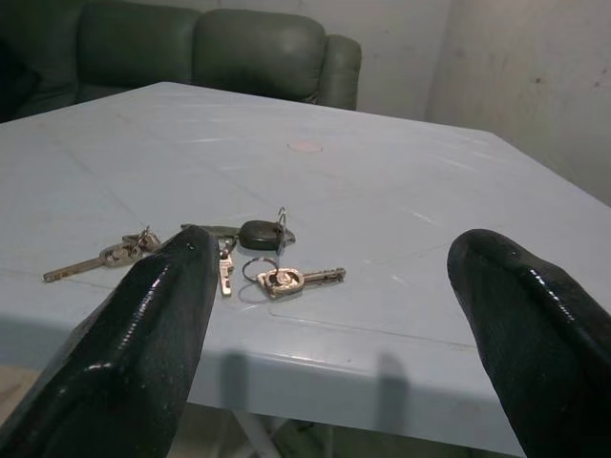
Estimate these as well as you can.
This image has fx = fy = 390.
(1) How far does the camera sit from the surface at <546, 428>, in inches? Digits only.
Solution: 2.6
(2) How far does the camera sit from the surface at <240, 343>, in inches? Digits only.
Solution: 8.0
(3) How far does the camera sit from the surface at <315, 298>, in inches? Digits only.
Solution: 9.6
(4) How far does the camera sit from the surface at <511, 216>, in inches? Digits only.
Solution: 16.3
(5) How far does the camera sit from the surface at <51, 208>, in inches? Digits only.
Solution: 12.2
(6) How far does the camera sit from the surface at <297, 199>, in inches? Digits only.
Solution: 15.1
